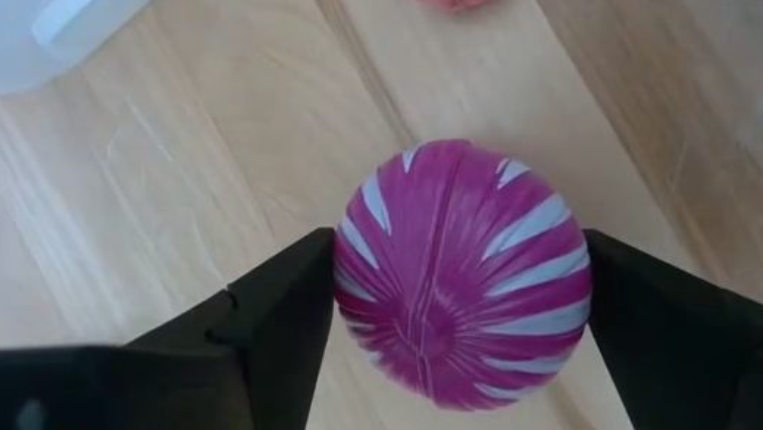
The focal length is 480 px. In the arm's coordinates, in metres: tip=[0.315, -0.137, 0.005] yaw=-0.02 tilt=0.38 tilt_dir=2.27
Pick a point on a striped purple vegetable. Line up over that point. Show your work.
Striped purple vegetable: pixel (463, 279)
Spot straight below the gripper: (464, 255)
Offset right in the image ≈ 0.005 m
Offset up in the image ≈ 0.002 m
Image right, in the arm's axes = (cos(yaw), sin(yaw)) = (cos(-0.02), sin(-0.02)) = (1.000, -0.020)
Image up, in the arm's axes = (-sin(yaw), cos(yaw)) = (0.020, 1.000)
Move = offset right * image right + offset up * image up = 0.005 * (1.000, -0.020) + 0.002 * (0.020, 1.000) = (0.005, 0.002) m
Goal = tip + move = (0.315, -0.137) + (0.005, 0.002) = (0.320, -0.135) m
Distance to move = sqrt(0.005^2 + 0.002^2) = 0.005 m
Lined up to begin with (within 0.02 m)? 0.005 < 0.02, so yes
